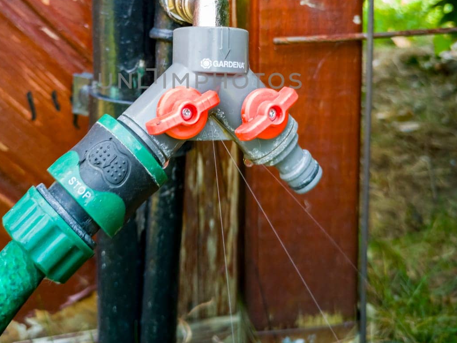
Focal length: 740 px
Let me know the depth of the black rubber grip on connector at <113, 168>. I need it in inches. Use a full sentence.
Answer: The distance between the lens and the black rubber grip on connector at <113, 168> is 13.7in.
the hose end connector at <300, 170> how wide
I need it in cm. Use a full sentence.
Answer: The width across the hose end connector at <300, 170> works out to 2.2cm.
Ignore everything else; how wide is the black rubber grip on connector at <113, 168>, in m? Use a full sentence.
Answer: For the black rubber grip on connector at <113, 168>, the width is 0.041m.
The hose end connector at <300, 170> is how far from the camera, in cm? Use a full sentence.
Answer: The hose end connector at <300, 170> appears at a camera distance of 37.9cm.
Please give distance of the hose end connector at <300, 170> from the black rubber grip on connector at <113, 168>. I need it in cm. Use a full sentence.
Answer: The direct distance between the hose end connector at <300, 170> and the black rubber grip on connector at <113, 168> works out to 9.6cm.
